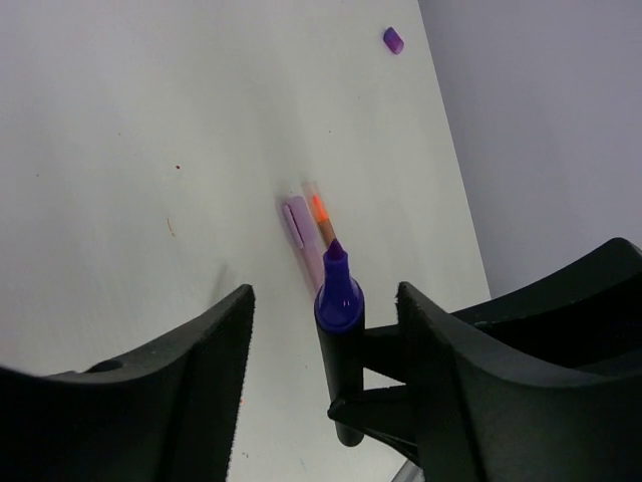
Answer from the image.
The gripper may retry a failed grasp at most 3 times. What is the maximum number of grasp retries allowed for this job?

3 retries

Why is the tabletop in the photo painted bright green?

The tabletop isn't green; it is a whitish-grey surface.

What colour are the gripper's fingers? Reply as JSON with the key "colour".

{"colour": "black"}

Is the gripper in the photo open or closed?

Open

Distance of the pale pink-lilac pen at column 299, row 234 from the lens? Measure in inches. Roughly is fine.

14 in

